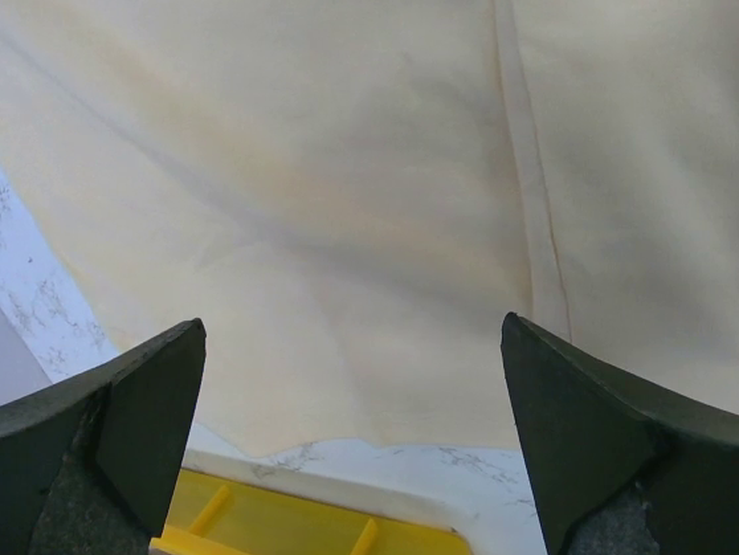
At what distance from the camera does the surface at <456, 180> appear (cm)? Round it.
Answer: 17
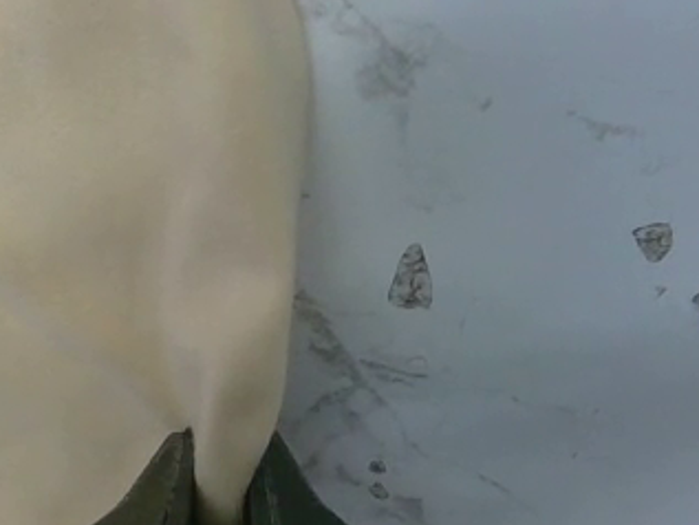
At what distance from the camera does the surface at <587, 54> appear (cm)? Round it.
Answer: 11
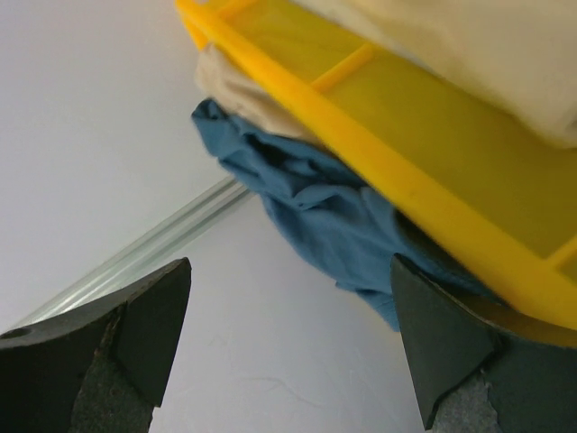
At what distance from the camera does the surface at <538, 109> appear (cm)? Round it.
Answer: 13
